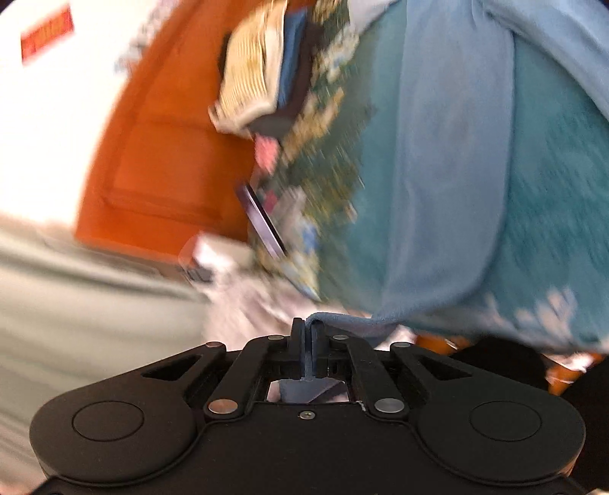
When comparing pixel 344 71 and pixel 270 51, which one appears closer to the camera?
pixel 344 71

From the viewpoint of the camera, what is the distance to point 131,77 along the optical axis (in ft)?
2.41

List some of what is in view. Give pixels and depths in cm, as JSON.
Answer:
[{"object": "dark phone", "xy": [263, 221], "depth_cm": 52.4}, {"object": "blanket", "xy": [552, 229], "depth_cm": 13.4}]

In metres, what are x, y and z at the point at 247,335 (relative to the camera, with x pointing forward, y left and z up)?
(0.485, 0.110, -0.143)

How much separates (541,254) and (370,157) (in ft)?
0.88

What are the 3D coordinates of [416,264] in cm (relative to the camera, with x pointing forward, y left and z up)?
(25.5, -10.1, -0.9)

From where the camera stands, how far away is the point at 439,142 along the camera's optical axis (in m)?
0.25

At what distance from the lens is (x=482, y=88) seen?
0.652 ft

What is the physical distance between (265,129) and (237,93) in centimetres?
14.6

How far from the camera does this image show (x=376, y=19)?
41.8 centimetres

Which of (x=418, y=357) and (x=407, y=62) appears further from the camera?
(x=407, y=62)

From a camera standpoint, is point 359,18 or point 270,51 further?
point 270,51

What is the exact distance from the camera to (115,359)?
0.83 metres

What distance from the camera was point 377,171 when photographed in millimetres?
340

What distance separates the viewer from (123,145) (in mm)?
725

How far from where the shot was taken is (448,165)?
0.23m

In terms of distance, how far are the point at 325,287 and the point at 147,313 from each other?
0.77 m

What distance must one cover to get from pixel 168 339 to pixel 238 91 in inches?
33.06
